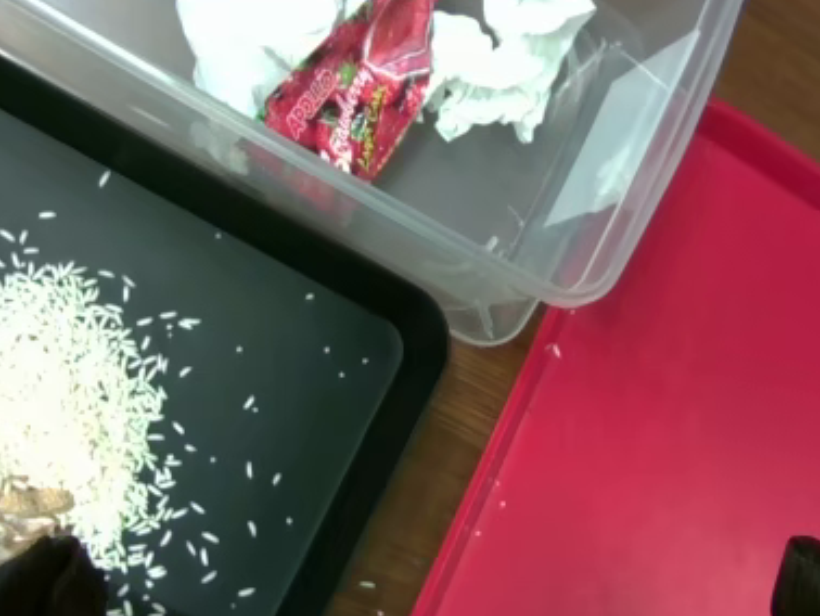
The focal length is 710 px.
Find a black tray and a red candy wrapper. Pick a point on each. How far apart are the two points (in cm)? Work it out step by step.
Black tray: at (319, 337), depth ≈ 30.9 cm
Red candy wrapper: at (343, 107), depth ≈ 30.0 cm
Difference in the image plane ≈ 9.9 cm
Depth difference = 30.9 - 30.0 = 0.9 cm
Total distance = √(difference in the image plane² + depth difference²) = √(9.9² + 0.9²) = 9.9 cm
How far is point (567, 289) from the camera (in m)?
0.24
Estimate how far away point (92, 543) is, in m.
0.28
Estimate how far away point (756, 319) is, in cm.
37.1
